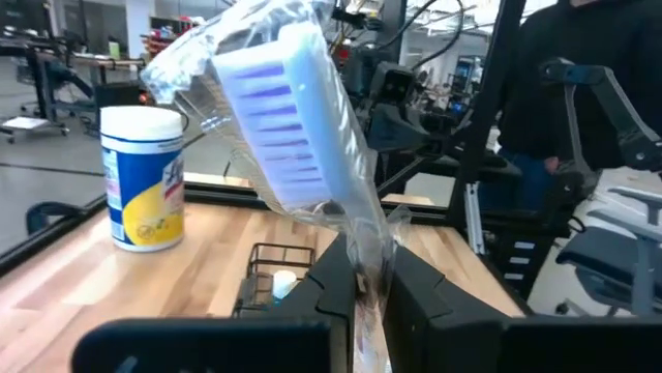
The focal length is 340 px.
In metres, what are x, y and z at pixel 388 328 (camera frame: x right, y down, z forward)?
(0.014, 0.034, 0.083)

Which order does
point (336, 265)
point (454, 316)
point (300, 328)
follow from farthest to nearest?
point (336, 265) → point (454, 316) → point (300, 328)

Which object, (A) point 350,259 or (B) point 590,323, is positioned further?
(A) point 350,259

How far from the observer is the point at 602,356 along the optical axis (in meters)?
0.036

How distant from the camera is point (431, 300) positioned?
0.064 metres

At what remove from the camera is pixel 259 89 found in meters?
0.068

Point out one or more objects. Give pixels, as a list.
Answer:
- plastic-wrapped toothbrush [295, 114]

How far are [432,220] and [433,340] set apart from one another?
64.2 centimetres

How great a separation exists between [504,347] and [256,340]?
0.090 feet

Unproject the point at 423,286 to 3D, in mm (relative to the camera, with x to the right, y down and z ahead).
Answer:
(19, 20, 70)

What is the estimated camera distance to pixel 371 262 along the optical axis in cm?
8.3

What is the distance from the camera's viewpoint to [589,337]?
3.5cm

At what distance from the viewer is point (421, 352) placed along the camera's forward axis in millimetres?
62

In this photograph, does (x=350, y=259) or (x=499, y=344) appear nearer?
(x=499, y=344)

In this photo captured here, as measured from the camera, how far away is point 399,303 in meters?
0.074

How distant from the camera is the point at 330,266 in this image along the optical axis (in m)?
0.080

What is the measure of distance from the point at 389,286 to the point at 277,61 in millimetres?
56
